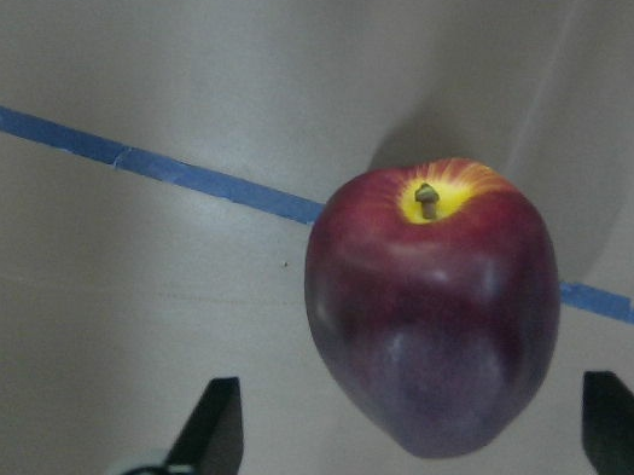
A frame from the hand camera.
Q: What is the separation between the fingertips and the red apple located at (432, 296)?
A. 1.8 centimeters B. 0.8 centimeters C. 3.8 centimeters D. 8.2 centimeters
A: C
